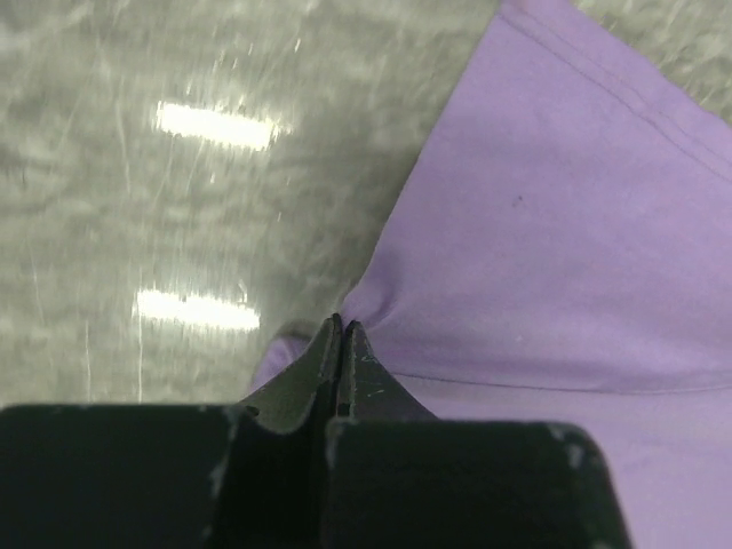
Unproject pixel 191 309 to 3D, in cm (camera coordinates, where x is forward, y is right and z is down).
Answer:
(20.2, -7.8, 1.4)

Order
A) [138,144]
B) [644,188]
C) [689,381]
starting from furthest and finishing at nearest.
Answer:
[689,381]
[644,188]
[138,144]

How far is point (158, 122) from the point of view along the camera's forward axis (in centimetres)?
18.1

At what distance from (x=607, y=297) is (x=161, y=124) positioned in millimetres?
215

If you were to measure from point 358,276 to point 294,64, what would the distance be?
94 millimetres

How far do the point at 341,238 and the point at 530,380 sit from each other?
4.69 inches

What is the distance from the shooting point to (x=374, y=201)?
200 mm

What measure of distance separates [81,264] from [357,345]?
14.3 centimetres

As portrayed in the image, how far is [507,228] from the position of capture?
0.20 metres

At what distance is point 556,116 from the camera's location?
195 mm

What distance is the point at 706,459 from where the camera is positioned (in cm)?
25.4

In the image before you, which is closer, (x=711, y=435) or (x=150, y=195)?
(x=150, y=195)

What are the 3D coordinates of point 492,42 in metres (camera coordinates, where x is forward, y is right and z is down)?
(0.189, 0.054, -0.100)

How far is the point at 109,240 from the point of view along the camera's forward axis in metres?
0.19

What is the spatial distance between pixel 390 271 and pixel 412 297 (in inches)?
0.62

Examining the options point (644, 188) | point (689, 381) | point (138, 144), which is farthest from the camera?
point (689, 381)

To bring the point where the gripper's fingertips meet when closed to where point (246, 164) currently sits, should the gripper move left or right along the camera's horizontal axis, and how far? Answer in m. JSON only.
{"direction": "left", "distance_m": 0.044}

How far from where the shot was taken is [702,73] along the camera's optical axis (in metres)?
0.20

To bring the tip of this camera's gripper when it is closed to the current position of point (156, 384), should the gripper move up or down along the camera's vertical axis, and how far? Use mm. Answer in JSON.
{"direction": "down", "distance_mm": 33}

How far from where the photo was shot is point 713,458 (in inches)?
9.99

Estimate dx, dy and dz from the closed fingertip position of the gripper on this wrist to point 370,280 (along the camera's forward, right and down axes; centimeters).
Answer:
(5.8, 0.9, -1.6)

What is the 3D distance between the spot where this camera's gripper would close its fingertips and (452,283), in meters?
0.07

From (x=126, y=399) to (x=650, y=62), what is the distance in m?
0.29

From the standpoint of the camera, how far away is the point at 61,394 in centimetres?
20.5

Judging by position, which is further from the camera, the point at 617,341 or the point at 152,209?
the point at 617,341

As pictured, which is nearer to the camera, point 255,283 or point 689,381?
point 255,283

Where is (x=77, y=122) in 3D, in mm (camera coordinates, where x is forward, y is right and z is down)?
(177, -115, -62)
